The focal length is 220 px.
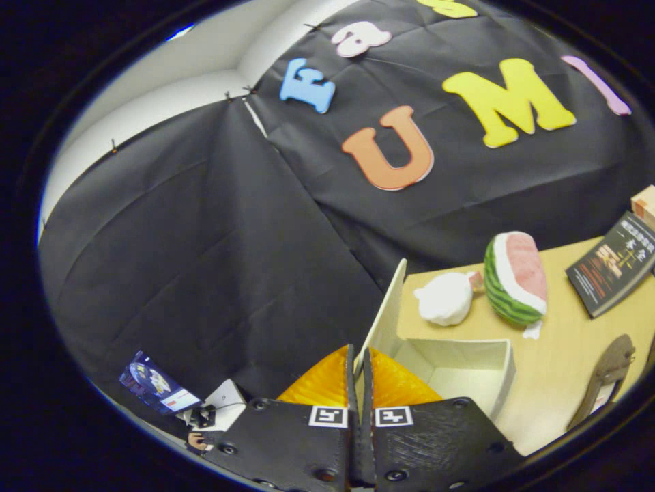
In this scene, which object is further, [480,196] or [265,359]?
[265,359]

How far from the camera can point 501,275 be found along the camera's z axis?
374 mm

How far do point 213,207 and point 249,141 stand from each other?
0.411 meters

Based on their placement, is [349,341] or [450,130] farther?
[349,341]

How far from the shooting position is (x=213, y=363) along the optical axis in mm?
845

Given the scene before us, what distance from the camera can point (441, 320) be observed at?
472mm

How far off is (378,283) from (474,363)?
0.777 m

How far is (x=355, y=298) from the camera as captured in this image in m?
1.038

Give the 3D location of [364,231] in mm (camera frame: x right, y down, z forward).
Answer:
(166, -73, 980)

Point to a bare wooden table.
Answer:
[558, 370]

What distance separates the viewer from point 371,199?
0.865 metres

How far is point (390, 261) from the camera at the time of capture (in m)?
0.977

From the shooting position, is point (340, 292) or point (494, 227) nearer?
point (494, 227)

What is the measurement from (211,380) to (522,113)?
182.0 cm

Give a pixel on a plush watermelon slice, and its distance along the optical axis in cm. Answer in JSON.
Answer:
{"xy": [516, 279], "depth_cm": 33.1}

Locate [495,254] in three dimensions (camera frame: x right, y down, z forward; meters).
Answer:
(0.407, 0.023, 0.423)

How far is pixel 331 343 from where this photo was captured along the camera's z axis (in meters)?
0.987

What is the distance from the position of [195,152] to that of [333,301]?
3.611 ft

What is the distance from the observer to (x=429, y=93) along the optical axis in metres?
0.480
